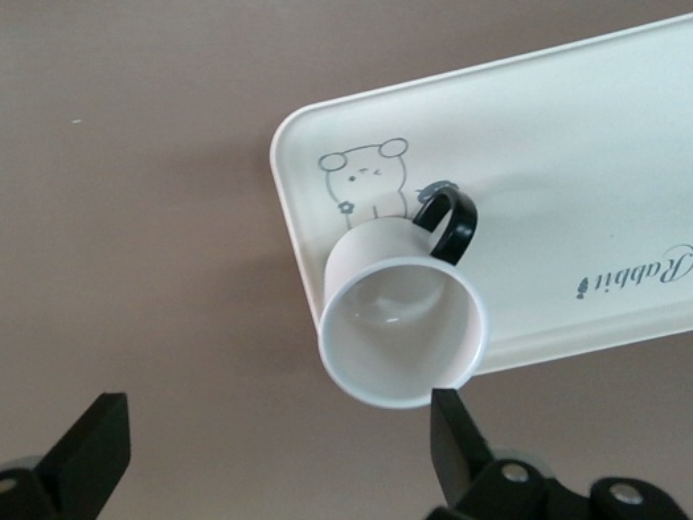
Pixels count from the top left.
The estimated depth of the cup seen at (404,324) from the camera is 37cm.
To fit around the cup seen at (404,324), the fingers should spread 8cm.
